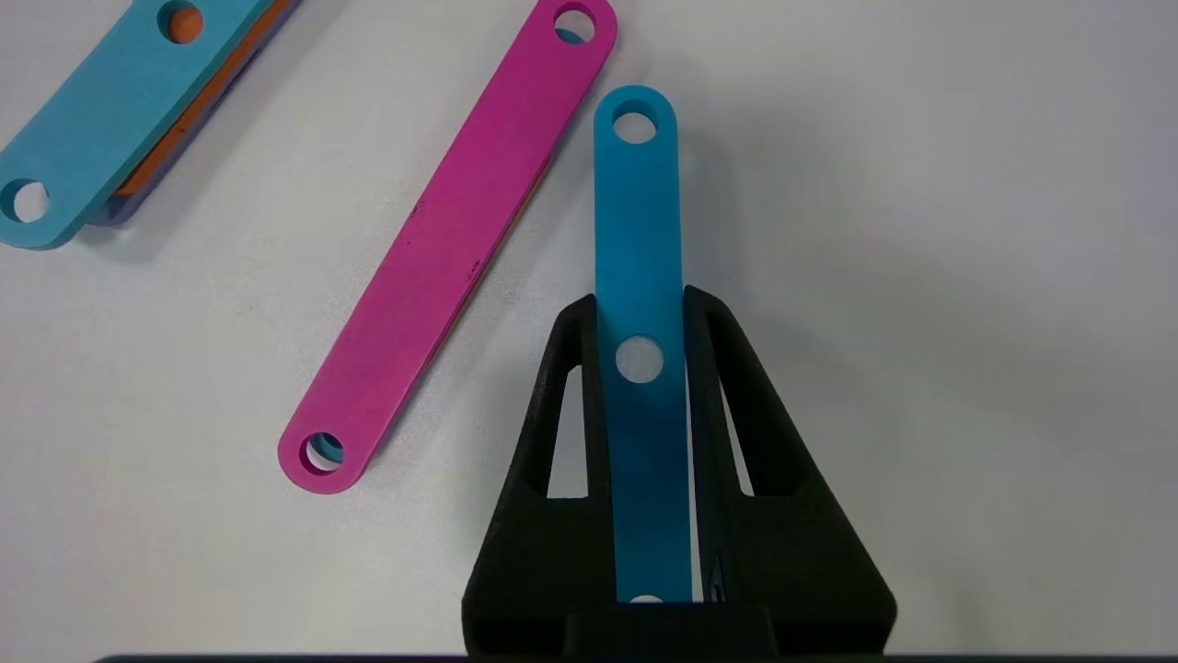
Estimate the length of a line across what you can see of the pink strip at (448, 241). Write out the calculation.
True size ≈ 2.0 cm
Endpoints: (409, 217), (487, 264)
Apparent size = √((487 - 409)² + (264 - 217)²) = 91 px
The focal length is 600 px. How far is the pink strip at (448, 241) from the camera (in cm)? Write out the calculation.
Distance = focal length × true size / apparent size = 600 × 2.0 / 91 = 13.2 cm
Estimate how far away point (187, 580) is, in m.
0.144
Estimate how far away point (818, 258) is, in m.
0.153
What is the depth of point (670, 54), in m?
0.148
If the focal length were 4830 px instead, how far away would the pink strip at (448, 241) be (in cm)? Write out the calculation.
Distance = focal length × true size / apparent size = 4830 × 2.0 / 91 = 106.2 cm
